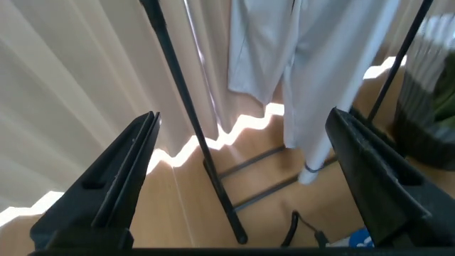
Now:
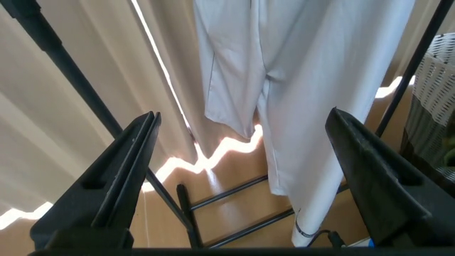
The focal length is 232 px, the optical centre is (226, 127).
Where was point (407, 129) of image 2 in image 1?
[400, 100]
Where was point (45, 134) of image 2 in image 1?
[99, 111]
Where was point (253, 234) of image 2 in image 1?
[275, 194]
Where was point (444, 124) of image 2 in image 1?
[431, 90]
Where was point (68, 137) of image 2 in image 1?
[117, 115]
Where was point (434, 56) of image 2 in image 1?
[423, 36]
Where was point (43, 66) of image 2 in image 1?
[108, 50]
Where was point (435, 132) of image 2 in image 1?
[424, 98]
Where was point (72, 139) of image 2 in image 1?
[120, 116]
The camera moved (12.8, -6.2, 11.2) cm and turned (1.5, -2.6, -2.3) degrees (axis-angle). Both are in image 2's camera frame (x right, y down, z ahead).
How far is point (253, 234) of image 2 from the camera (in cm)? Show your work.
Match in image 1: (275, 194)
Lens distortion: small
With the camera's turn undone = (275, 194) rotated by (-1.5, 2.6, 2.3) degrees = (284, 204)
Shift in x = 284 - 253 = 31 px
Pixels from centre = 284 - 226 = 58 px
Depth = (focal length * move right - pixels from centre * move ahead) / shift = (232 * 12.8 - 58 * 11.2) / 31 = (2969.6 - 649.6) / 31 = 2320 / 31 = 74.8 cm
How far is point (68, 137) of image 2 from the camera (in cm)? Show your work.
Match in image 1: (117, 115)
Lens distortion: small
With the camera's turn undone = (117, 115) rotated by (-1.5, 2.6, 2.3) degrees = (130, 117)
Shift in x = 130 - 68 = 62 px
Pixels from centre = 130 - 226 = -96 px
Depth = (focal length * move right - pixels from centre * move ahead) / shift = (232 * 12.8 - (-96) * 11.2) / 62 = (2969.6 - (-1075.2)) / 62 = 4044.8 / 62 = 65.2 cm
